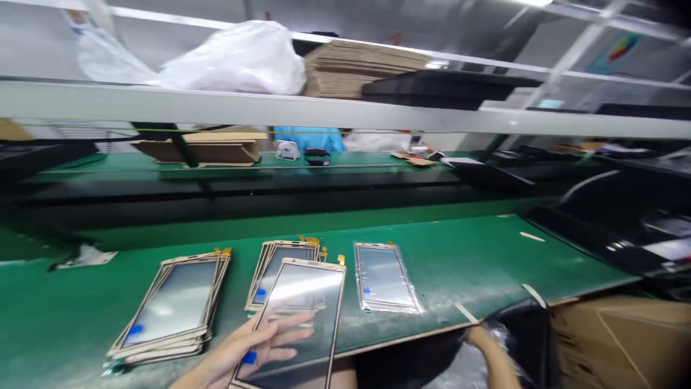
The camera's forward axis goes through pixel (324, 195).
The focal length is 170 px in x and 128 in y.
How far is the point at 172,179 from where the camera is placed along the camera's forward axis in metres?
1.050

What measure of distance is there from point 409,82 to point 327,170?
905mm

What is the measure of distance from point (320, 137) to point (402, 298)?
1.296 m

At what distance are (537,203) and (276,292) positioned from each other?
114.4cm

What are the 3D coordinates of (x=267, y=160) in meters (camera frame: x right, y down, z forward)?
(-0.378, -0.309, 1.151)

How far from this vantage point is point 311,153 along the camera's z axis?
47.07 inches

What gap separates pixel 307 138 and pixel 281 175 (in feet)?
1.441

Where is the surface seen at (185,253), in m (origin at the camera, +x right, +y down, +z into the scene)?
(-0.559, 0.306, 0.693)

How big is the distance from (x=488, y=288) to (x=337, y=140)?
1.412 metres

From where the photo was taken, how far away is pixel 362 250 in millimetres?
513

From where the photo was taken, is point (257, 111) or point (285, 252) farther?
point (285, 252)

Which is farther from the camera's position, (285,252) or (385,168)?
(385,168)

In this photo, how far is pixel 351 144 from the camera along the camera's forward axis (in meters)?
2.044

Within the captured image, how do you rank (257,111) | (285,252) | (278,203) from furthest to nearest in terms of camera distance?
(278,203) → (285,252) → (257,111)

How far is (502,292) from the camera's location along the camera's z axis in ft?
1.418

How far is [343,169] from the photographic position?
1.215 metres

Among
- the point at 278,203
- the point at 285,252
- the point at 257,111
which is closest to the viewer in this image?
the point at 257,111

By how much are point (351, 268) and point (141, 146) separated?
126.5 centimetres

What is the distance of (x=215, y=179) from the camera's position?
1.063 meters

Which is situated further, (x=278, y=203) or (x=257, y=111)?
(x=278, y=203)

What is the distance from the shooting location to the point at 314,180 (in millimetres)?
1175

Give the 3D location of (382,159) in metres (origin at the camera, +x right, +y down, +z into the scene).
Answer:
(0.458, -0.373, 1.333)

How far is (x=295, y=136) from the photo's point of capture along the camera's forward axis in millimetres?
1284
